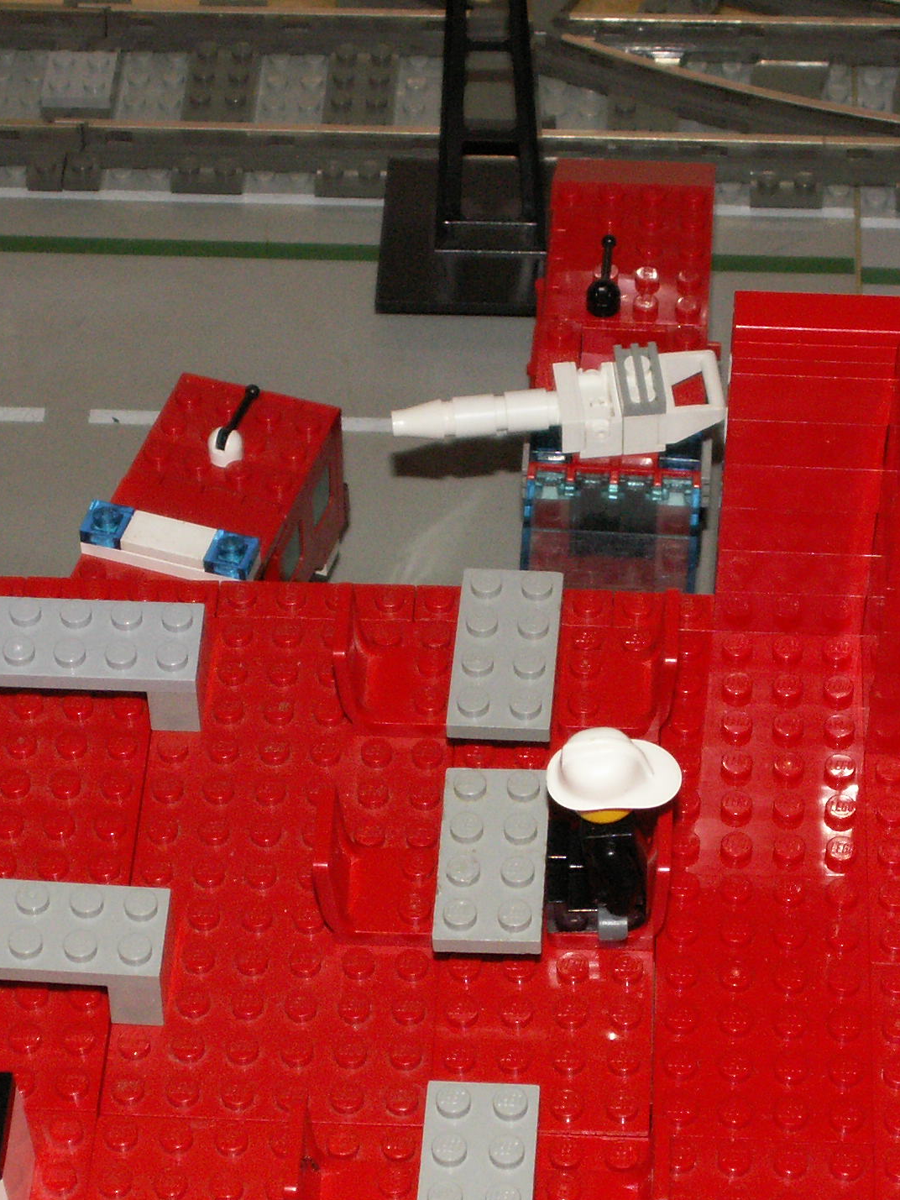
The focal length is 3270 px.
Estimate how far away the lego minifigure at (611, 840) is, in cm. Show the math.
Endpoints: (622, 730), (569, 932)
Real span ≈ 3.0 cm
Span in the image = sqrt((622 - 569)^2 + (932 - 730)^2) = 209 px
Distance = focal length * real span / span in the image = 3270 * 3.0 / 209 = 46.9 cm
